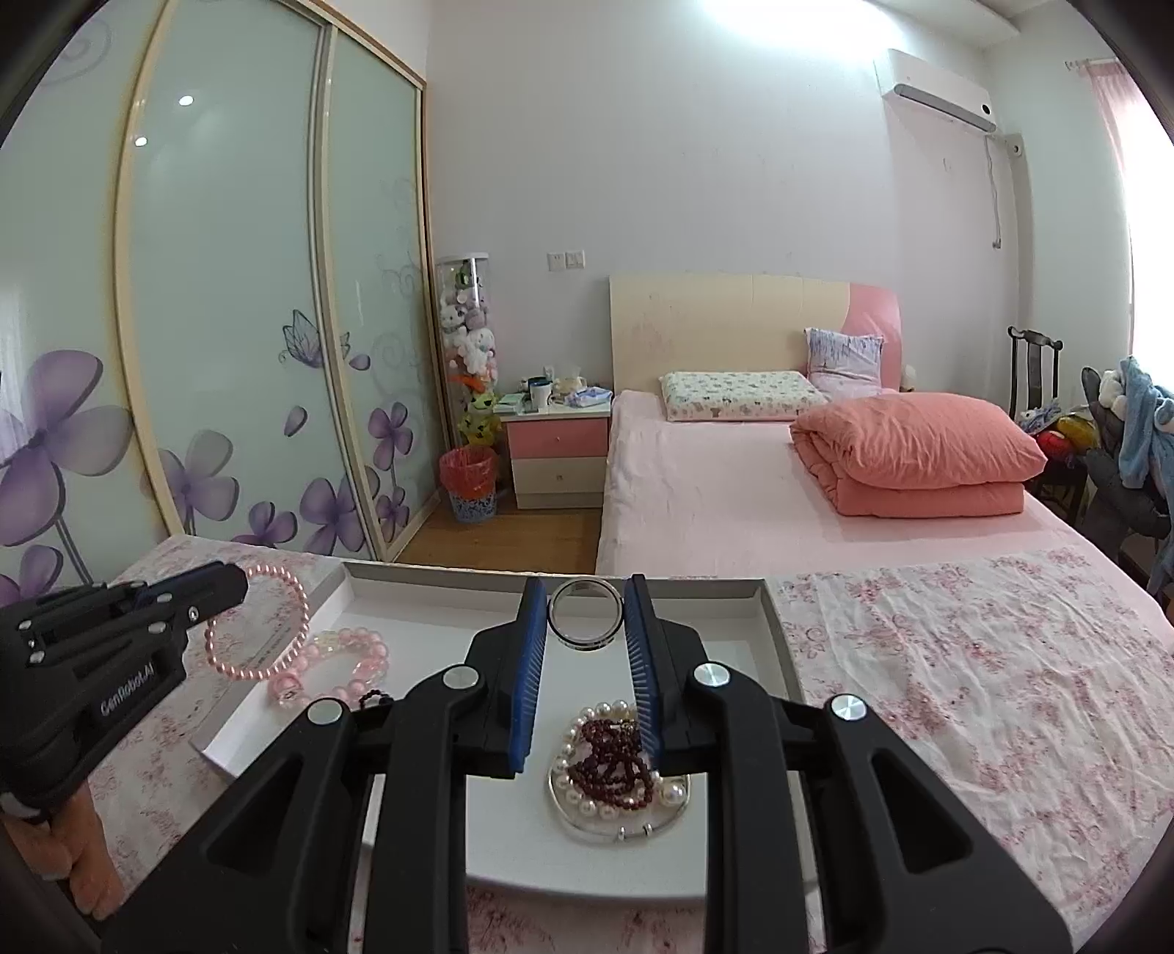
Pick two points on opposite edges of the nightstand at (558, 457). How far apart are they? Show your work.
Real span ≈ 45.9 cm
Edge pixels: (555, 406), (562, 507)
Apparent span = √((562 − 555)² + (507 − 406)²) = 101 px
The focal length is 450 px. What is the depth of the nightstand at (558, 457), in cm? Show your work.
Depth = focal length × real span / apparent span = 450 × 45.9 / 101 = 204.5 cm
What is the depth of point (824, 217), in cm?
173.2
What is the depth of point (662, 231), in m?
1.867
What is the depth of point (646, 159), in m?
1.732
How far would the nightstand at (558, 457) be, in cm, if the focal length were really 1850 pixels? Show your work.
Depth = focal length × real span / apparent span = 1850 × 45.9 / 101 = 840.7 cm
